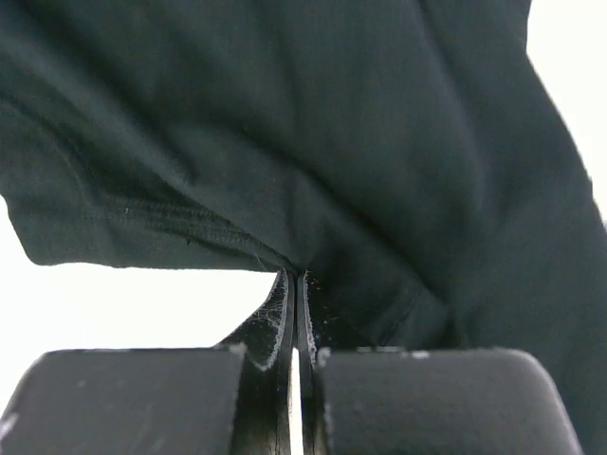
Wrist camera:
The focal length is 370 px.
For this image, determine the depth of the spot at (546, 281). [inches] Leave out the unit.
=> 5.7
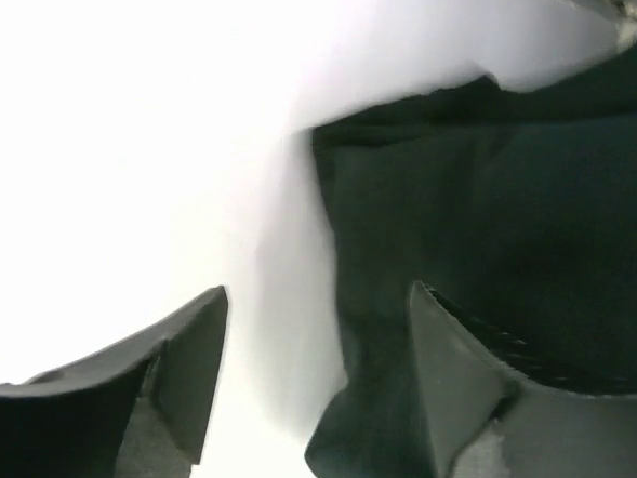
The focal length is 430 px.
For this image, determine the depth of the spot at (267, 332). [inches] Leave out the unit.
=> 7.6
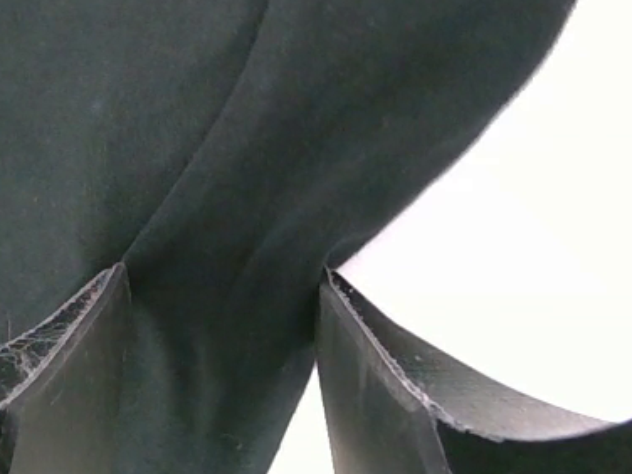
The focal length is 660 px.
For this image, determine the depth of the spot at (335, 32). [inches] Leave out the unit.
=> 5.2
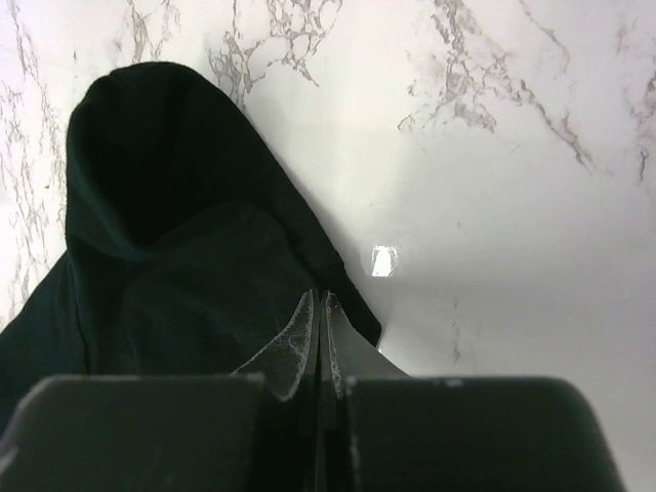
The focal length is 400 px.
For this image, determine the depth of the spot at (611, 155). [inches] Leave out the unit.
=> 4.4
